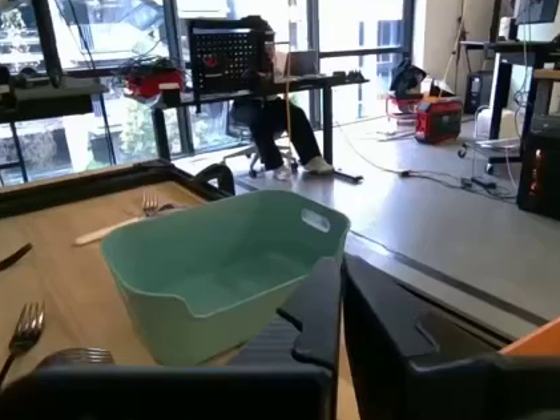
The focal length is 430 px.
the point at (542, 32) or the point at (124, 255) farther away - the point at (542, 32)
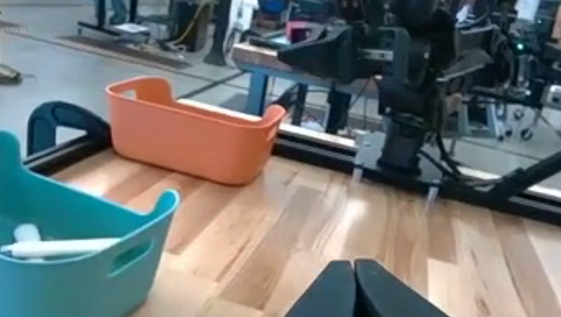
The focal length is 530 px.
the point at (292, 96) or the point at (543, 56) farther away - the point at (292, 96)
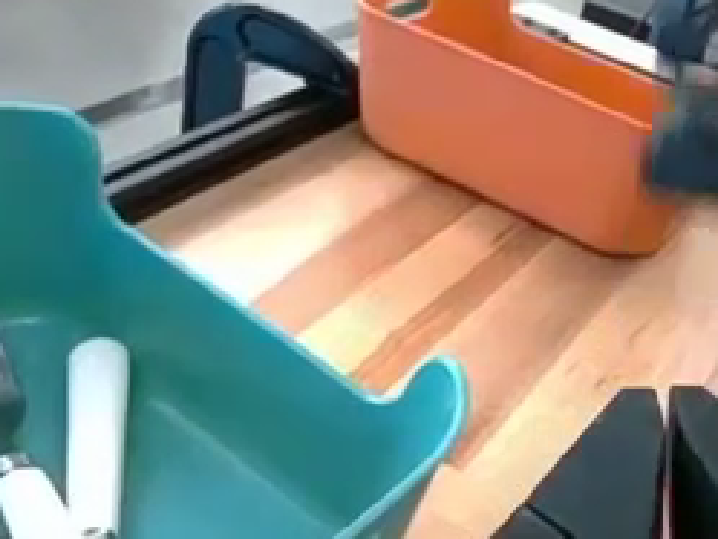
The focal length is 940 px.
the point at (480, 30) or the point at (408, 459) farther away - the point at (480, 30)
